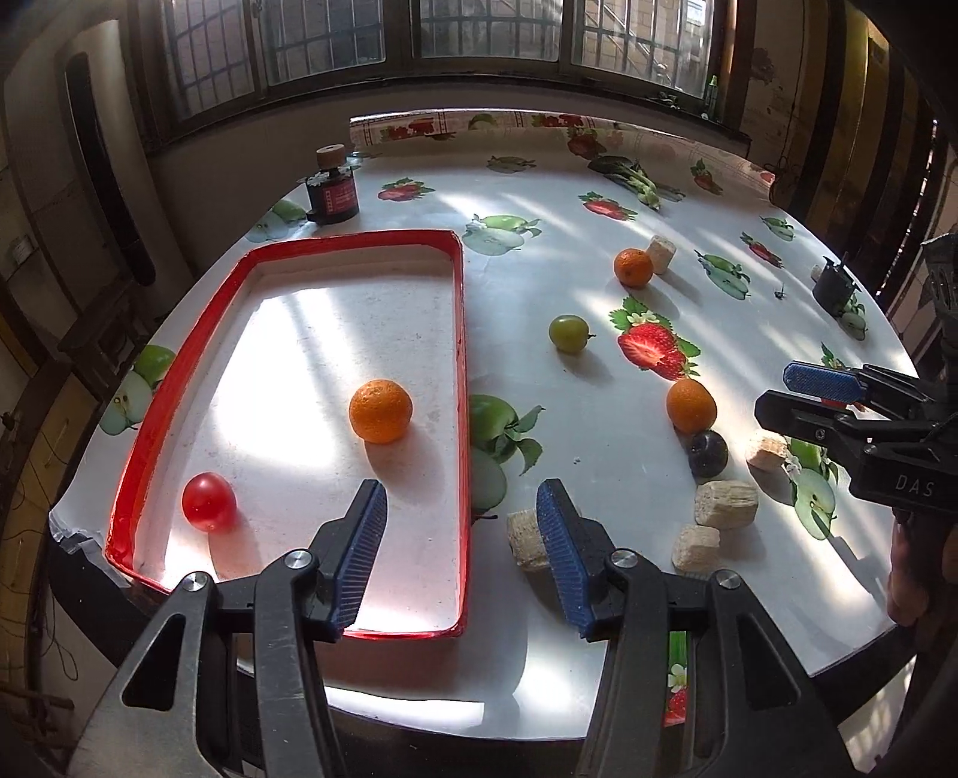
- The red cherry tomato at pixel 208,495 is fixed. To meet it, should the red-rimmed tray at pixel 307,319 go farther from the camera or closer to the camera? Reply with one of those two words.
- closer
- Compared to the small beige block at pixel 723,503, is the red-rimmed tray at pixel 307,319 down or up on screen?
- up
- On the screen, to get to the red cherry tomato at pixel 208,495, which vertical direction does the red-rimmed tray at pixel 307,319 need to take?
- down
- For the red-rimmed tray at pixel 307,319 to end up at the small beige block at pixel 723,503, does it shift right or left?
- right
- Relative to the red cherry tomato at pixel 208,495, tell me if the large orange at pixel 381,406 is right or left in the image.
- right
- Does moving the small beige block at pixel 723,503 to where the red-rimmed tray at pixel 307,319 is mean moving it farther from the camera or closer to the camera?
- farther
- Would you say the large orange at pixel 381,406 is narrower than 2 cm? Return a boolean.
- false
